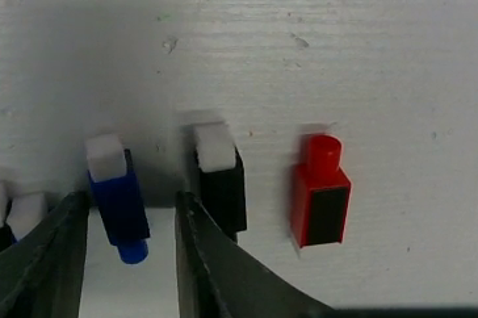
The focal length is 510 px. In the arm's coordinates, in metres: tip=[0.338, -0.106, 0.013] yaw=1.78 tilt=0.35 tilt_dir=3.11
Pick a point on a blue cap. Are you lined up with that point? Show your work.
Blue cap: pixel (117, 196)
Spot straight below the gripper: (138, 201)
Error right in the image ≈ -0.006 m
Error up in the image ≈ 0.009 m
Image right, in the arm's axes = (cos(yaw), sin(yaw)) = (cos(1.78), sin(1.78)) = (-0.208, 0.978)
Image up, in the arm's axes = (-sin(yaw), cos(yaw)) = (-0.978, -0.208)
Move = error right × image right + error up × image up = -0.006 × (-0.208, 0.978) + 0.009 × (-0.978, -0.208) = (-0.008, -0.008) m
New position = tip + move = (0.338, -0.106) + (-0.008, -0.008) = (0.330, -0.114) m
Length of the move = √((-0.008)² + (-0.008)²) = 0.011 m
Lined up (within 0.02 m)? 0.011 < 0.02, so yes
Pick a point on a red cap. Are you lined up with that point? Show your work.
Red cap: pixel (325, 151)
Spot straight below the gripper: (138, 201)
Error right in the image ≈ 0.052 m
Error up in the image ≈ 0.018 m
Image right, in the arm's axes = (cos(yaw), sin(yaw)) = (cos(1.78), sin(1.78)) = (-0.208, 0.978)
Image up, in the arm's axes = (-sin(yaw), cos(yaw)) = (-0.978, -0.208)
Move = error right × image right + error up × image up = 0.052 × (-0.208, 0.978) + 0.018 × (-0.978, -0.208) = (-0.028, 0.047) m
New position = tip + move = (0.338, -0.106) + (-0.028, 0.047) = (0.310, -0.059) m
Length of the move = √((-0.028)² + 0.047²) = 0.055 m
Lined up (within 0.02 m)? 0.055 ≥ 0.02, so no
